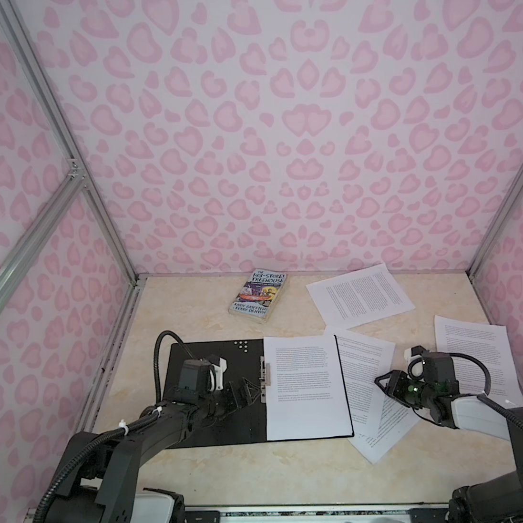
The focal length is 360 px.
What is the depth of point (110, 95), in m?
0.838
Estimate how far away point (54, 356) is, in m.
0.876
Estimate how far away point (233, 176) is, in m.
1.000
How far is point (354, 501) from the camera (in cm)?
79.1
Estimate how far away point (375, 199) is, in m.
1.064
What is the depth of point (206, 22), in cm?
74.5
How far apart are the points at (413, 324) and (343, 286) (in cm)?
25.5
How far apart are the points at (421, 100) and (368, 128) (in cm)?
13.2
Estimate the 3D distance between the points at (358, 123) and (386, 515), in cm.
92.3
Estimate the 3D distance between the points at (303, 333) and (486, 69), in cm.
78.4
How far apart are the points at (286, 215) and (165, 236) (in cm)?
39.5
